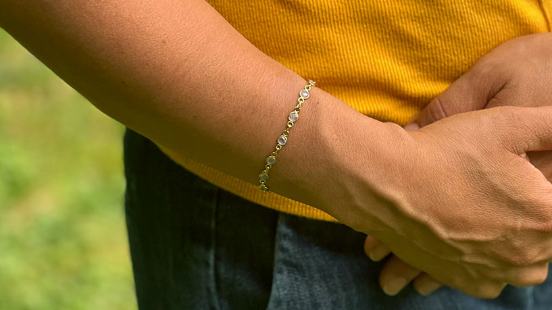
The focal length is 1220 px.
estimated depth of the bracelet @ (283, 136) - 586 mm.
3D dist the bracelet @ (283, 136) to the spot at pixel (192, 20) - 70 mm.
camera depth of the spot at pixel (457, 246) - 616 mm.
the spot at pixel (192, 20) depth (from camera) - 576 mm.
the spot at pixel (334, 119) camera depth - 591 mm.
